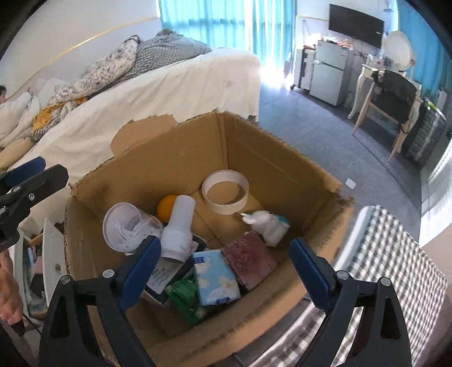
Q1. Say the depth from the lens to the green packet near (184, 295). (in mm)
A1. Maybe 188 millimeters.

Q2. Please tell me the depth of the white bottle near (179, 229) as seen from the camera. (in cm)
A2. About 22 centimeters from the camera.

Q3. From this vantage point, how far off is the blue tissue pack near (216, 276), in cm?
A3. It's about 20 centimeters away.

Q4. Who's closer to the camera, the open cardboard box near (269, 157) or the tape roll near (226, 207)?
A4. Should be the open cardboard box.

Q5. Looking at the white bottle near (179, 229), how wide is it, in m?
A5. Just about 0.04 meters.

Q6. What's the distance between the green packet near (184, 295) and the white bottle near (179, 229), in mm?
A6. Just about 90 millimeters.

